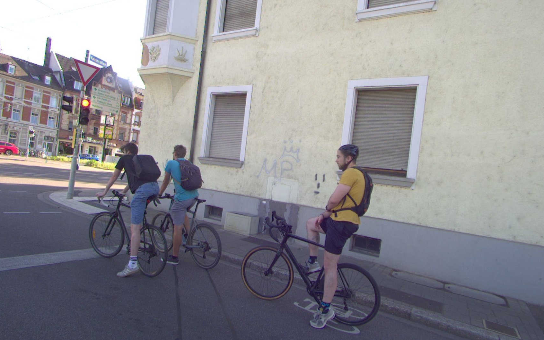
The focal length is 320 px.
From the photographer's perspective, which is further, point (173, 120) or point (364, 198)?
point (173, 120)

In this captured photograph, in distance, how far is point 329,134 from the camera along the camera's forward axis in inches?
278

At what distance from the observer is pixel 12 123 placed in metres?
47.7

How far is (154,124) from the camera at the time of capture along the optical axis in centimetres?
992

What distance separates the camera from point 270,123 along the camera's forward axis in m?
7.81

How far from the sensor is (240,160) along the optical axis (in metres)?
8.34

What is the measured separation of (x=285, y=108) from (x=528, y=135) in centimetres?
458

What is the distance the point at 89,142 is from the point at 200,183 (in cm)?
6085

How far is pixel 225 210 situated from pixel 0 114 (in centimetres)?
5586

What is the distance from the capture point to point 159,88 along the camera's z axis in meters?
9.74

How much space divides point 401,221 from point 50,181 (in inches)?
617

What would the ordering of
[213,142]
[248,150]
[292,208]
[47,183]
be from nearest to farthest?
[292,208] → [248,150] → [213,142] → [47,183]

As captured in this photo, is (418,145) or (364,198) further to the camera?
(418,145)

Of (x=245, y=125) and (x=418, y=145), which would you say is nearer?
(x=418, y=145)

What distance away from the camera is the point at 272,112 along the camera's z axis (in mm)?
7774

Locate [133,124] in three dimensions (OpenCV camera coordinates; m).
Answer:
(-29.19, -9.29, 66.16)

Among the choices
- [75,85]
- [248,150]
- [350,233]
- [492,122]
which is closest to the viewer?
[350,233]

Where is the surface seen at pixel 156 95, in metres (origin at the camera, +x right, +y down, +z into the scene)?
(-3.62, -2.23, 9.87)

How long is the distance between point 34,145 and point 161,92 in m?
54.4

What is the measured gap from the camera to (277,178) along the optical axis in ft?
25.0

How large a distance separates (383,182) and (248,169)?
329cm

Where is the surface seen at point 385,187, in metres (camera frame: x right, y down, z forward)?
(2.26, 0.33, 6.42)

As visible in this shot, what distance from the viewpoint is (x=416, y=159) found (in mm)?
6174
